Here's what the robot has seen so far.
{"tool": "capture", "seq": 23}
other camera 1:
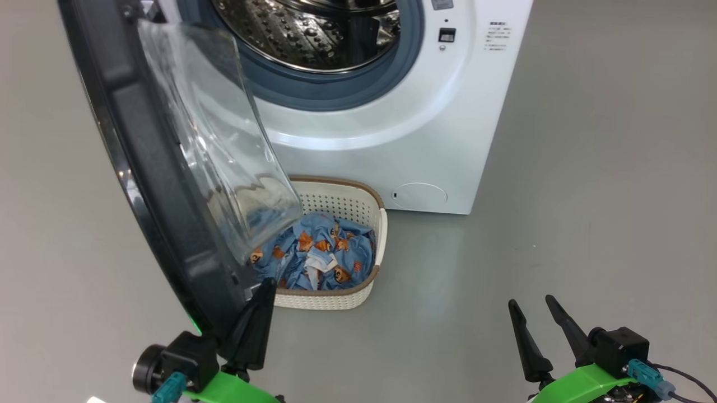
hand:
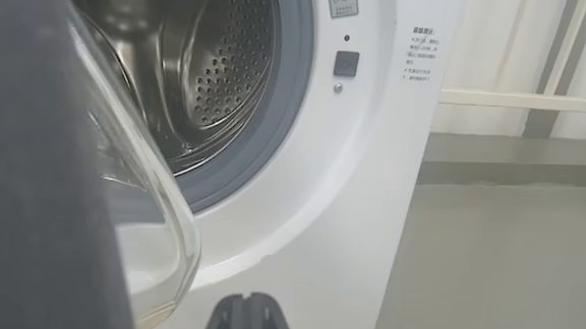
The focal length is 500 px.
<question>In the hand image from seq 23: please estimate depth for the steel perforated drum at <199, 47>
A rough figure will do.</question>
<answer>2 feet</answer>
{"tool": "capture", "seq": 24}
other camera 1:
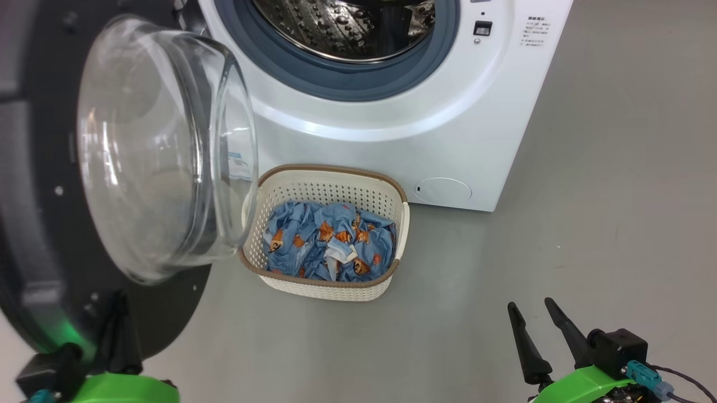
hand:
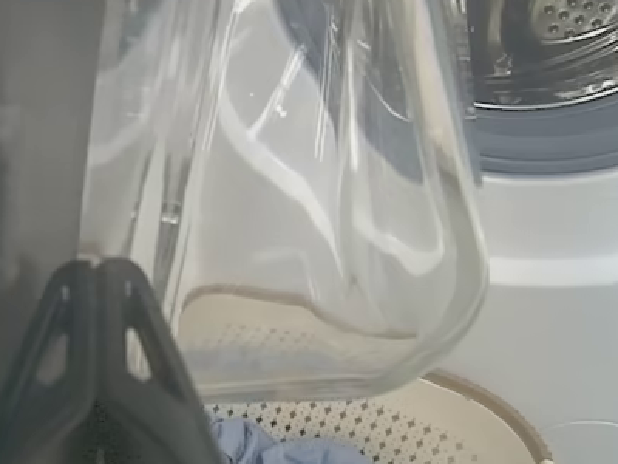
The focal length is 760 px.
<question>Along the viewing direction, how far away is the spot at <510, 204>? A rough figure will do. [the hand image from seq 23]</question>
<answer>4 feet</answer>
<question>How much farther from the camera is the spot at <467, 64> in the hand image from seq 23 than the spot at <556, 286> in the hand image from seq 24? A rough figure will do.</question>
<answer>3 feet</answer>
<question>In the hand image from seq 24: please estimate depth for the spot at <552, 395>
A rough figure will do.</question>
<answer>2 feet</answer>
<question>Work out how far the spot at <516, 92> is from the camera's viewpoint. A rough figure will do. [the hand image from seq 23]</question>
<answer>5 feet</answer>
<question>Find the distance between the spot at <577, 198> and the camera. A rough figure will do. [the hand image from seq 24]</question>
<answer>2 feet</answer>
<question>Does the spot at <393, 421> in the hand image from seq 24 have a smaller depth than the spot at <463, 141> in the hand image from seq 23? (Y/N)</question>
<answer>Y</answer>
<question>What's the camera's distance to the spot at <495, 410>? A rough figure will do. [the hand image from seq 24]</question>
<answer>2 feet</answer>
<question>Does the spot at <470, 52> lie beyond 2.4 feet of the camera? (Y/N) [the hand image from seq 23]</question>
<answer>Y</answer>
